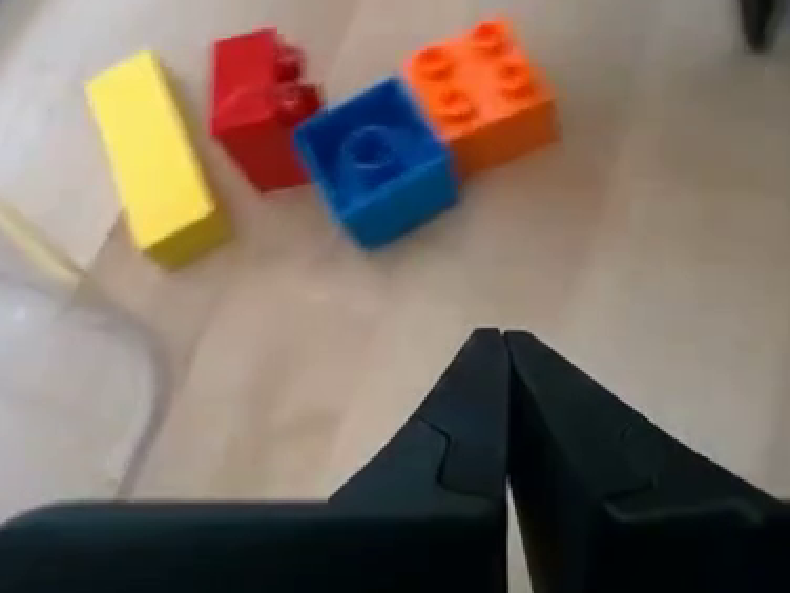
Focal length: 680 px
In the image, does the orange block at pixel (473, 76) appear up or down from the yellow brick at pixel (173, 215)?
up

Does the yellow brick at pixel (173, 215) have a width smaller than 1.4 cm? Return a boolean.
false

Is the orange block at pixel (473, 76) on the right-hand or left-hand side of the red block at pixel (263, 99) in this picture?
right

